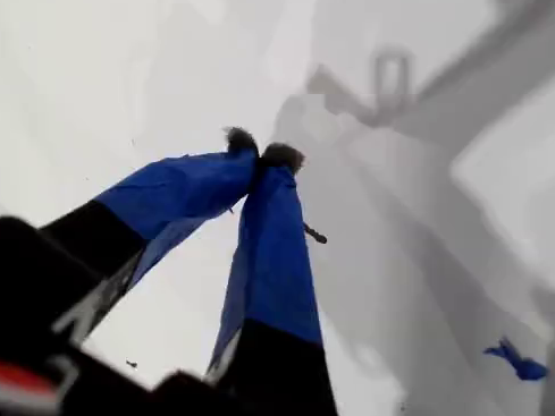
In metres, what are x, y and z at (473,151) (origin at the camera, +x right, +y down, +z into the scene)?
(0.046, -0.013, 0.132)

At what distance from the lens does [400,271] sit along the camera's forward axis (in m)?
0.15

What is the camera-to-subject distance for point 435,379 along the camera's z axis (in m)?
0.15

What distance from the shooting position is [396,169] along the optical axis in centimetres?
14.5

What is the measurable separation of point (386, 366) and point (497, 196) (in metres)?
0.06

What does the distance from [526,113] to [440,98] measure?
0.063ft

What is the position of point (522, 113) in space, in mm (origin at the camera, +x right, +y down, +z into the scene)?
(53, -20, 124)

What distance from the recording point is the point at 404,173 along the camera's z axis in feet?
0.47

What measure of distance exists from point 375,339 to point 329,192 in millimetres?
44

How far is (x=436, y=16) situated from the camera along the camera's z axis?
13.1 centimetres

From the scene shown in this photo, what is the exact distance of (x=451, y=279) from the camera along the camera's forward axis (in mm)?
142

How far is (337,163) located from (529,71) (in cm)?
5.3

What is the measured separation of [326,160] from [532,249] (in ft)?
0.19

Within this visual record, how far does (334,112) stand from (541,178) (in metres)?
0.05

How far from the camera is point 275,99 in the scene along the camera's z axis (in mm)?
164

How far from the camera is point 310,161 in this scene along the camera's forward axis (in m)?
0.16

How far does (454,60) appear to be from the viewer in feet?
0.43

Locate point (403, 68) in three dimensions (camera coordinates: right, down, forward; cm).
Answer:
(3.1, -3.4, 13.8)
